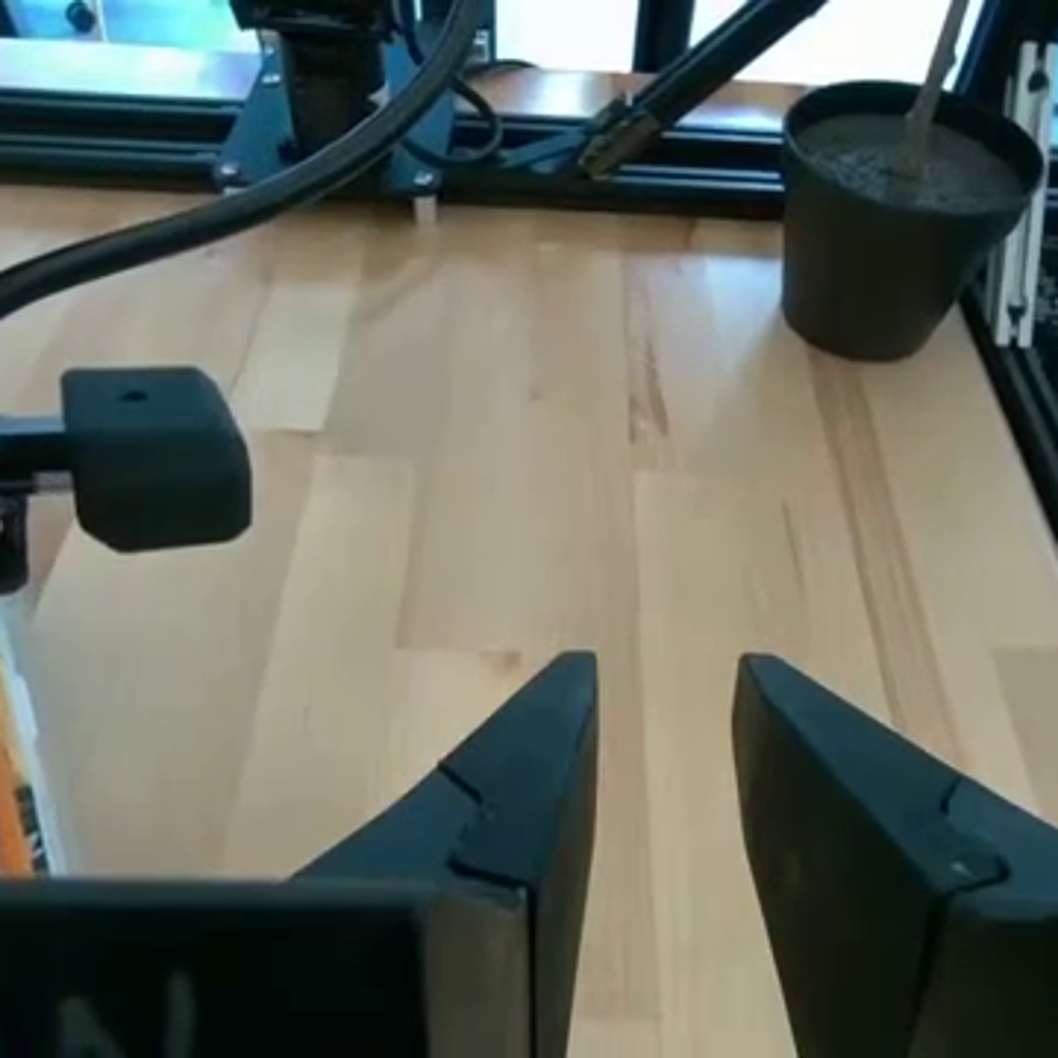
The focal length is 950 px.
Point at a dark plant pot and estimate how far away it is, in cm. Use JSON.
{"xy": [883, 251], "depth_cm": 42.6}
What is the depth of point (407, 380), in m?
0.461
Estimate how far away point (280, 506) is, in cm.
40.6
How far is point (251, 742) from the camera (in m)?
0.337
